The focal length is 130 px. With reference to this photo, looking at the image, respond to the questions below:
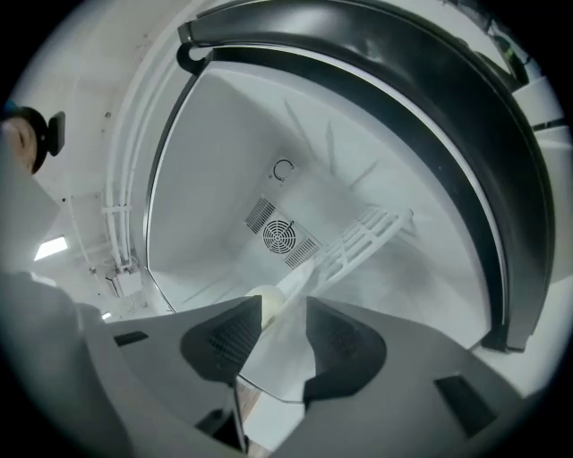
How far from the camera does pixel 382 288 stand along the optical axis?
0.236 metres

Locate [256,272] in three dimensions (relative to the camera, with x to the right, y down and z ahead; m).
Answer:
(-0.074, 0.120, 0.360)

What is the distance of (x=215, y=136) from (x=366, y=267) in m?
0.355

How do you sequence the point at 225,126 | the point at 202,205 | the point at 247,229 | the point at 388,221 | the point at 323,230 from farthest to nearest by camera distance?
the point at 247,229 > the point at 323,230 > the point at 202,205 > the point at 225,126 > the point at 388,221

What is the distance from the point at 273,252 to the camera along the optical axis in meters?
0.326

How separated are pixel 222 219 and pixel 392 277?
410 mm

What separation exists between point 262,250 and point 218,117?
283mm

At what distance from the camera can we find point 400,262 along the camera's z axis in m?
0.221

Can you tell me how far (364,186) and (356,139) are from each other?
8.1 centimetres

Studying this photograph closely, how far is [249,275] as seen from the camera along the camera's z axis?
371 mm

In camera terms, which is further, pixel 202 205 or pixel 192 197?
pixel 202 205

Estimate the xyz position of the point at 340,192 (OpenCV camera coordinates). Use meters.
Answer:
(0.111, -0.070, 0.246)

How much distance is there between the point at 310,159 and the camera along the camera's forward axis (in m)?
0.239

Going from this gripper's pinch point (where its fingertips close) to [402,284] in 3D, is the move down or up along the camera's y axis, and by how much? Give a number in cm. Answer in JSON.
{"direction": "down", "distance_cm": 5.4}

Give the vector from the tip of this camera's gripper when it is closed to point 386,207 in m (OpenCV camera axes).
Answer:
(0.120, -0.076, 0.021)

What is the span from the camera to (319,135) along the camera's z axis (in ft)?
0.342

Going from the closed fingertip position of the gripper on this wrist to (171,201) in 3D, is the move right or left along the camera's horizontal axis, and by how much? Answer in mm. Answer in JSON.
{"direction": "left", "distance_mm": 166}

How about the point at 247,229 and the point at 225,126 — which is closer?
the point at 225,126

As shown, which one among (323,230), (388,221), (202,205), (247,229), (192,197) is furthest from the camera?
(247,229)

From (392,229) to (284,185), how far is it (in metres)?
0.232

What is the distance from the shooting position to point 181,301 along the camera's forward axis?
0.218 meters

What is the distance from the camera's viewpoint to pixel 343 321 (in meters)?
0.065

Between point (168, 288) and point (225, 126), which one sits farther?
point (168, 288)

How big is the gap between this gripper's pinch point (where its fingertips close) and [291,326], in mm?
298

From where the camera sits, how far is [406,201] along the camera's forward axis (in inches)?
3.01

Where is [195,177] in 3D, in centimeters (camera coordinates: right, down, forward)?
(-13.4, -7.9, 17.8)

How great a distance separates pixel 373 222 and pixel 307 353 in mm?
341
